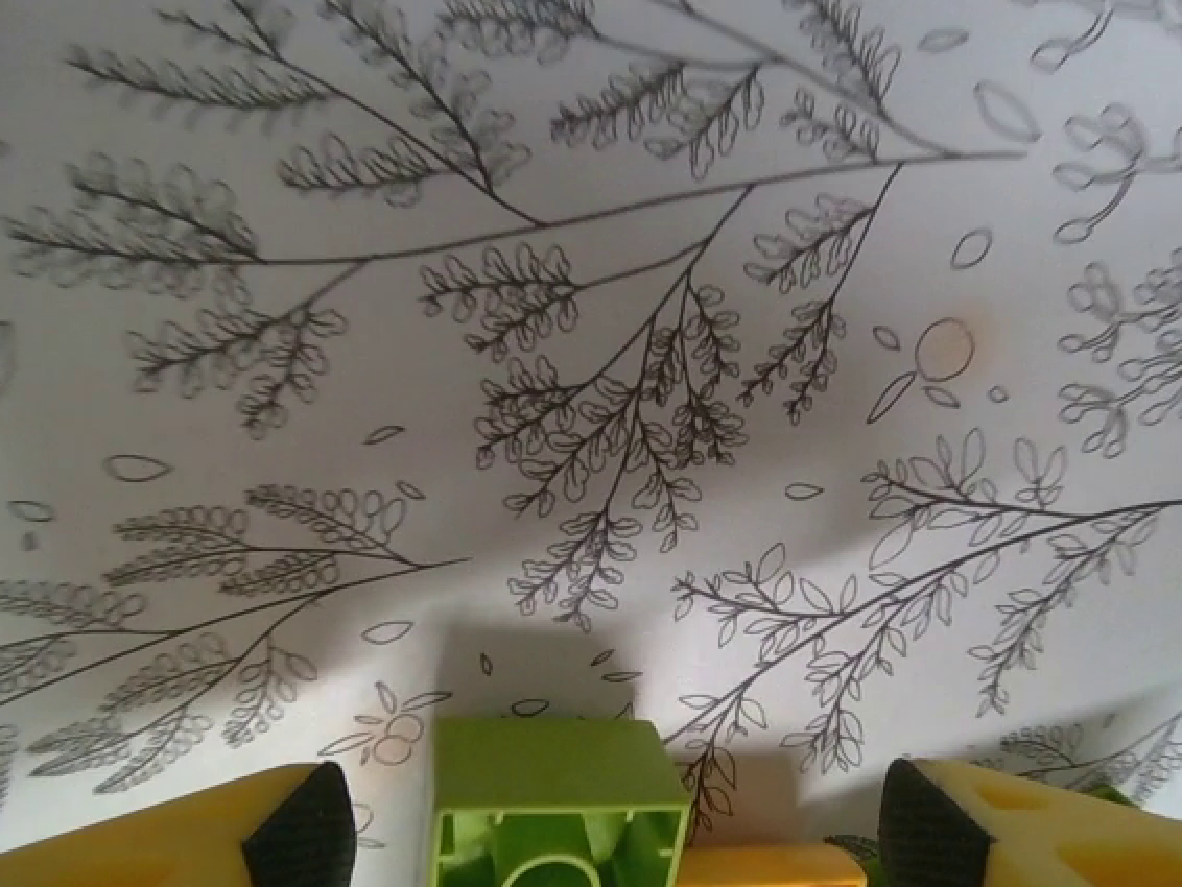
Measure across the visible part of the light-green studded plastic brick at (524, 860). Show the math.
True size ≈ 3.0 cm
Opposite edges: (431, 854), (677, 870)
Size in pixels = √((677 - 431)² + (870 - 854)²) = 247 px
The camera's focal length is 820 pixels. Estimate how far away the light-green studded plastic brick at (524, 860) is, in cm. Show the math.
Depth = focal length · true size / size in pixels = 820 · 3.0 / 247 = 10.0 cm
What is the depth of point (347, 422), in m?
0.101
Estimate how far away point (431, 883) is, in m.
0.097
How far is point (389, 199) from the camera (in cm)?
9.4
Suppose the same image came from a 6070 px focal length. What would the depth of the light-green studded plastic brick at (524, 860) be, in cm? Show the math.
Depth = focal length · true size / size in pixels = 6070 · 3.0 / 247 = 73.7 cm
